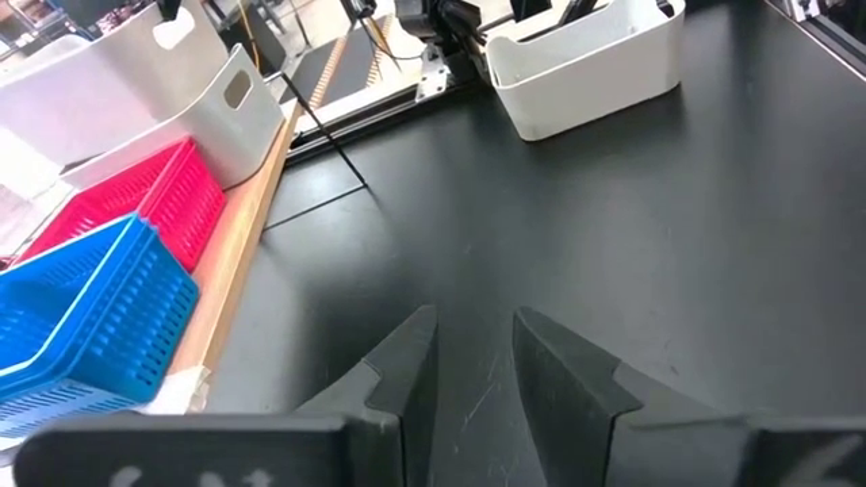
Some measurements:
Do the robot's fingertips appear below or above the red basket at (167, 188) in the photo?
below
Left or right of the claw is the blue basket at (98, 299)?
left
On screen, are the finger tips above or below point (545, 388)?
above
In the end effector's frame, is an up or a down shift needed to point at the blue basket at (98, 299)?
down
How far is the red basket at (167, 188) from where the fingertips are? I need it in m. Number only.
0.318
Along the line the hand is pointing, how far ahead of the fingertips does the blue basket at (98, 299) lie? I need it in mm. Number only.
123
